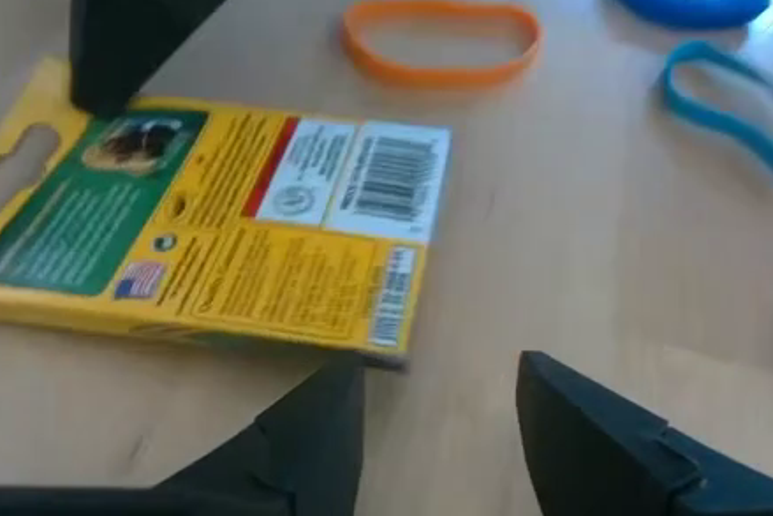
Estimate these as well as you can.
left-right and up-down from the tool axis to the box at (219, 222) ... left 4.9 centimetres, up 2.2 centimetres
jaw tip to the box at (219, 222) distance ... 6.3 centimetres
